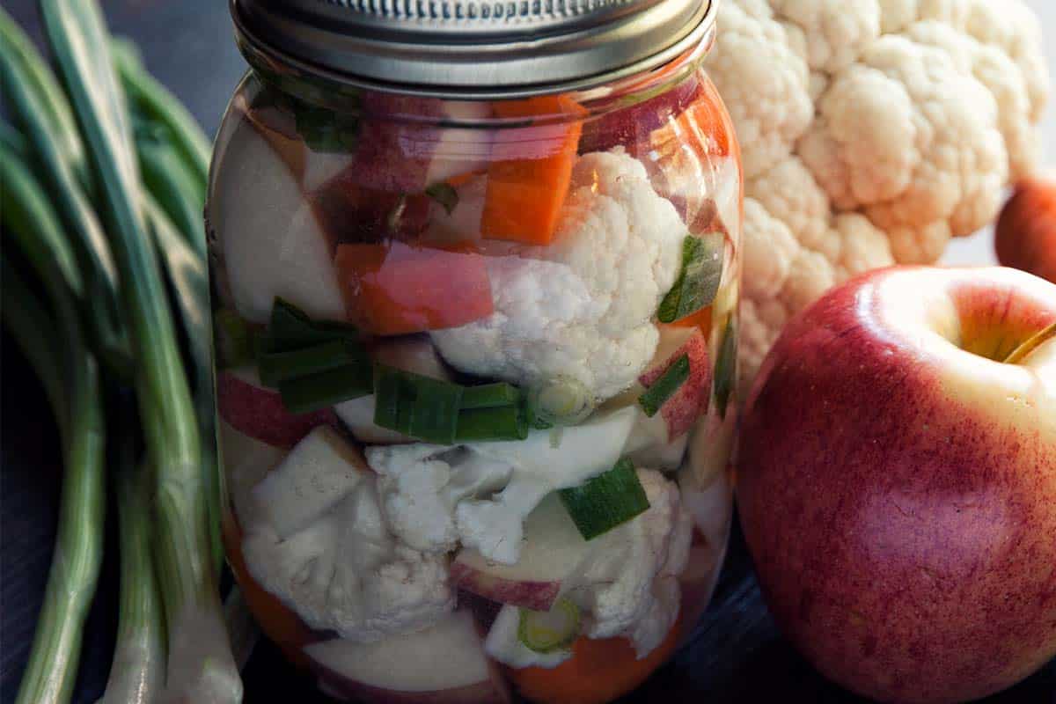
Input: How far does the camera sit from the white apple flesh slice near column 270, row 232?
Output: It's roughly 34.6 centimetres from the lens.
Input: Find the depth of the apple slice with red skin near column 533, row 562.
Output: Maybe 35.7 centimetres.
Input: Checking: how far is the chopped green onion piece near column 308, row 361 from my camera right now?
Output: Maybe 34.6 centimetres.
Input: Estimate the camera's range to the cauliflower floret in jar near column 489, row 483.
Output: 35.1 centimetres, roughly.
